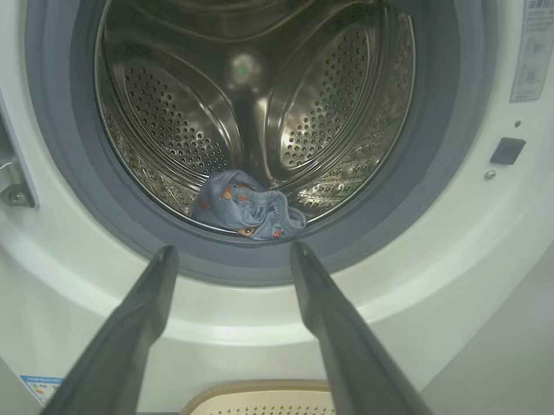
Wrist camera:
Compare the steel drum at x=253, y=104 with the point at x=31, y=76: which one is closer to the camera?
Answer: the point at x=31, y=76
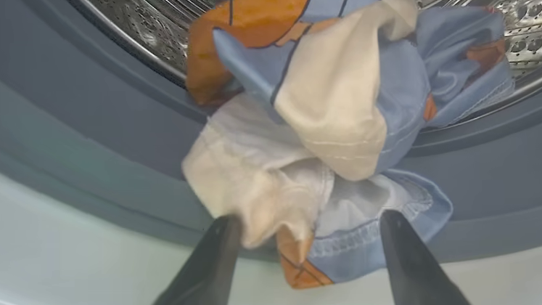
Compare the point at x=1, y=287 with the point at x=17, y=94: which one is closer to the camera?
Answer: the point at x=17, y=94
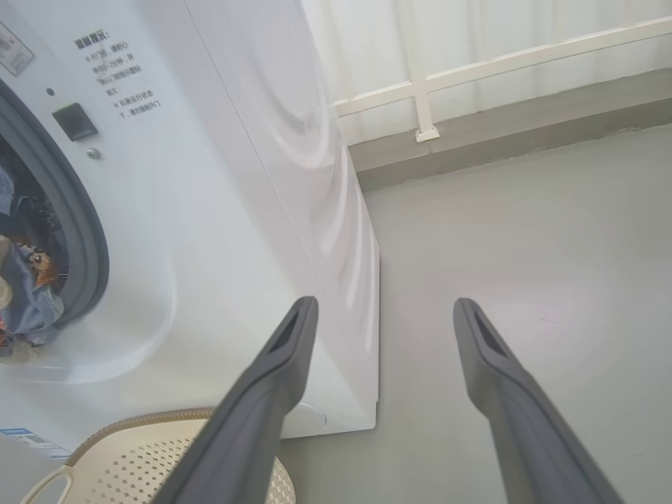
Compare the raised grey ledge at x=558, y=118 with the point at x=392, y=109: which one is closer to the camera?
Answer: the raised grey ledge at x=558, y=118
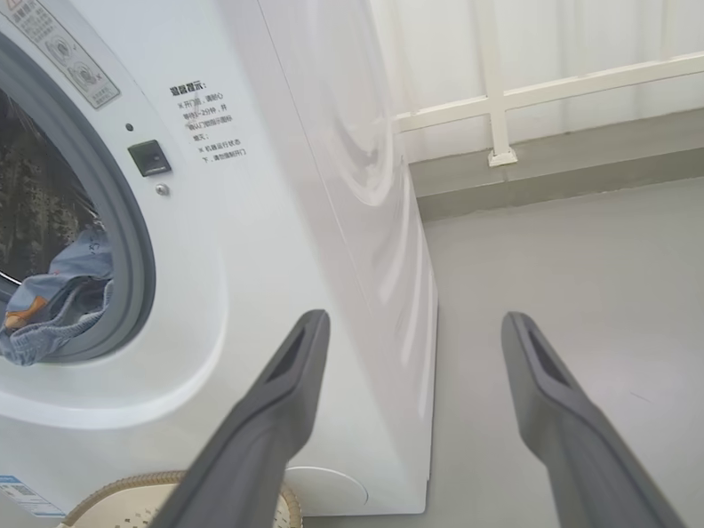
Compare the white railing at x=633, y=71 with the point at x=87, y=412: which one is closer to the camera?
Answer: the point at x=87, y=412
